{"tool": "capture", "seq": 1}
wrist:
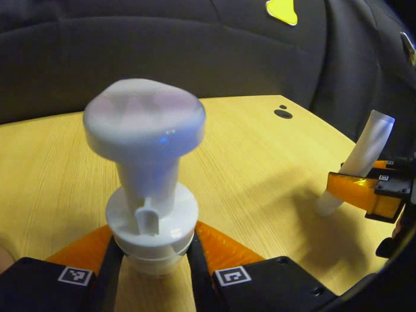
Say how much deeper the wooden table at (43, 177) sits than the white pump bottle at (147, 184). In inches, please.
5.8
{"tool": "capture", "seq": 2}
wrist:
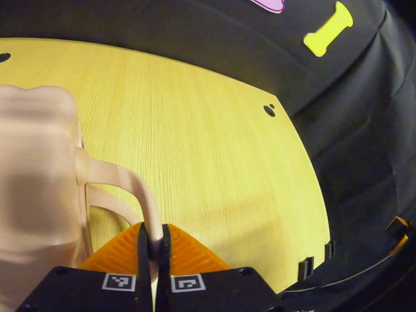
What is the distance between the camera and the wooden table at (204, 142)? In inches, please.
16.7
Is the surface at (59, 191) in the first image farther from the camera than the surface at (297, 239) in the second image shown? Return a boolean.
false
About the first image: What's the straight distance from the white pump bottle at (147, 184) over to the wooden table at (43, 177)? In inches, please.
10.6
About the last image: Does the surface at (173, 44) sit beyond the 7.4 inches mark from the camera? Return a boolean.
true
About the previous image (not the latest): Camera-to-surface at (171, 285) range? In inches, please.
5.6
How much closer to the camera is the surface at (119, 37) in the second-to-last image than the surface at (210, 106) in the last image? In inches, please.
8.9
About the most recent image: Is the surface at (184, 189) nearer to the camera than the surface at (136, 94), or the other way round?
surface at (184, 189)
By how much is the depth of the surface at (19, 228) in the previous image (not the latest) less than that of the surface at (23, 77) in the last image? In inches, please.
4.3
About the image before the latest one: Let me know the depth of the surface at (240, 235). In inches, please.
8.1
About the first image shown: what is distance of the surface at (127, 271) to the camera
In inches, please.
5.7
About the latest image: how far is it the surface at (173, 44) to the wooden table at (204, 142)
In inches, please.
12.4
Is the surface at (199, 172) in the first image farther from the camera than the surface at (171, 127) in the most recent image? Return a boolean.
false
